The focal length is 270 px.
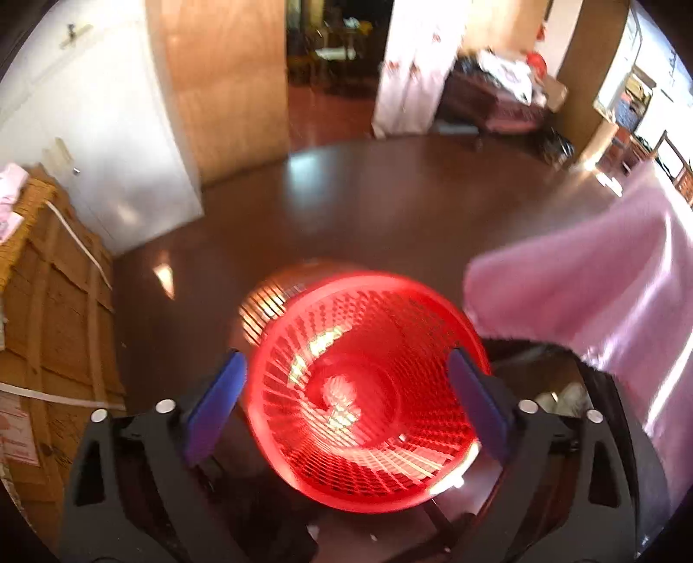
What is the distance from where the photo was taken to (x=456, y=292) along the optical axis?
920mm

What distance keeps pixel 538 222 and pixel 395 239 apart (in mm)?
896

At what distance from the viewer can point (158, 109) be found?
0.53 m

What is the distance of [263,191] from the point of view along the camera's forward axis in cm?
112.2

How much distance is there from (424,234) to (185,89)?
1.23 metres

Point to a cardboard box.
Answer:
(52, 303)

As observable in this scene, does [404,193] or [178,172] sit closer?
[178,172]

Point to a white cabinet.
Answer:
(108, 152)

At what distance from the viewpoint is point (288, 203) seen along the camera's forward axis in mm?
1088

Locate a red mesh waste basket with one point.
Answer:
[367, 433]

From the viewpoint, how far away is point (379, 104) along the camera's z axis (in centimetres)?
137.6

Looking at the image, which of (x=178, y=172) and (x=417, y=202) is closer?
(x=178, y=172)

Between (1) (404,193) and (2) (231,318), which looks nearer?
(2) (231,318)

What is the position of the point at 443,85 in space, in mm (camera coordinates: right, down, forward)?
(626, -1249, 1317)

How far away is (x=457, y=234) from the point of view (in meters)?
1.07

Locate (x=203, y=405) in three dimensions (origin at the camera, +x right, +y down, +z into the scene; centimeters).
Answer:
(-5.0, 4.5, 7.5)

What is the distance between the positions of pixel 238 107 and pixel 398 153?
2.946 feet

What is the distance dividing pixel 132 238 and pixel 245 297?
1.968ft

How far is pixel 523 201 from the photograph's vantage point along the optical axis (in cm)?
125.1

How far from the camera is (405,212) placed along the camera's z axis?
110.8 centimetres
